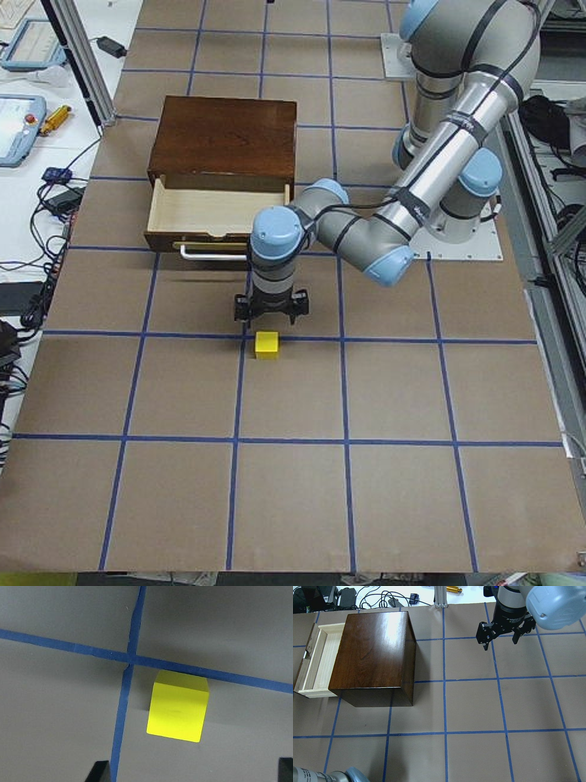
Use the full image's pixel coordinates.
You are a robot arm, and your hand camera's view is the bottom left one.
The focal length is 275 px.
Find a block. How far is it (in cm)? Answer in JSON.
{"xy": [177, 708], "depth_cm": 23.8}
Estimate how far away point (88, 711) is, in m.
0.298
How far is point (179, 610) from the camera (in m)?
0.272
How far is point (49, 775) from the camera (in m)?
0.315
